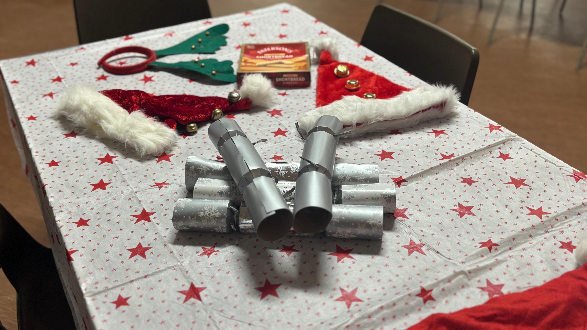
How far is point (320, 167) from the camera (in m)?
0.66
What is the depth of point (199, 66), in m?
1.27
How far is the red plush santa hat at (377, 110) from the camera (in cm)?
100.9
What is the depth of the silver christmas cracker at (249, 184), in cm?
68.7
